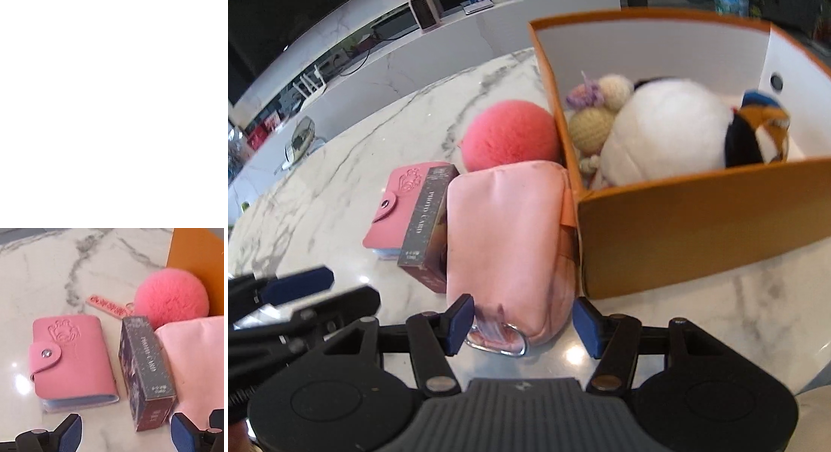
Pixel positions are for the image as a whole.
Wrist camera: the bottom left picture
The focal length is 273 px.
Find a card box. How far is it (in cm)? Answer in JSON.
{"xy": [145, 376], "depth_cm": 20.4}
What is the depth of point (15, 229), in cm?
128.3
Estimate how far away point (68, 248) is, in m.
0.420
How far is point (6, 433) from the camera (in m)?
0.218
